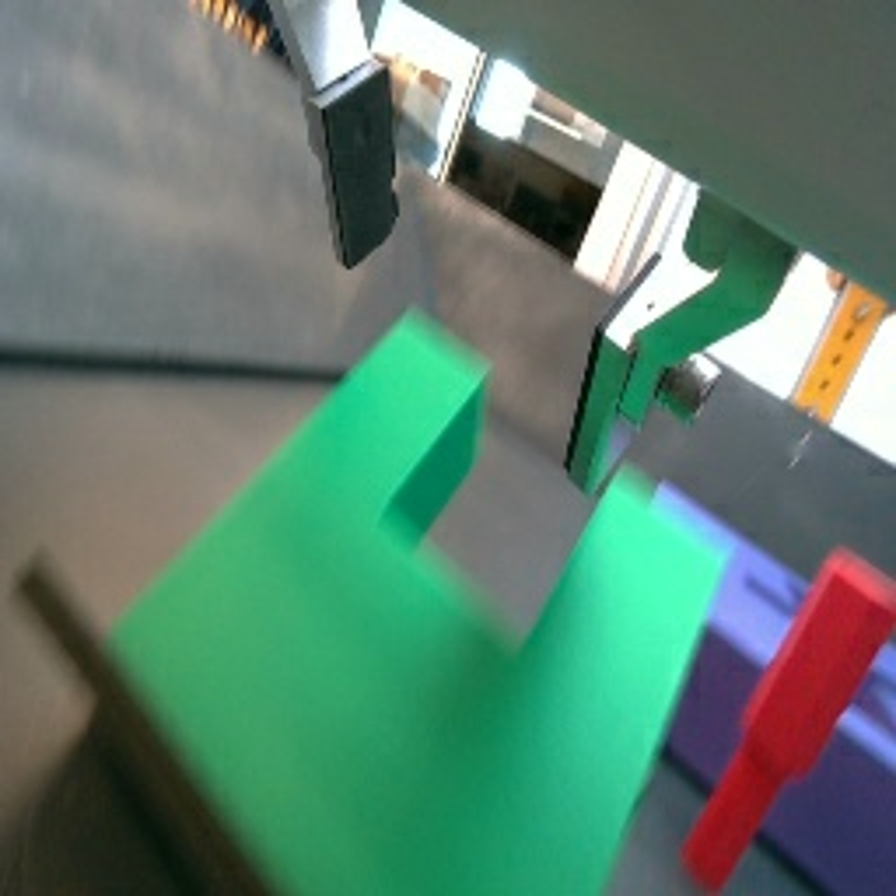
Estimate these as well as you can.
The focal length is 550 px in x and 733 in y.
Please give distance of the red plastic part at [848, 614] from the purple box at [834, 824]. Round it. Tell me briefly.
Straight line: 4 in.
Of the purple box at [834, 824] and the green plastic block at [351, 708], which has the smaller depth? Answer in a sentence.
That would be the green plastic block.
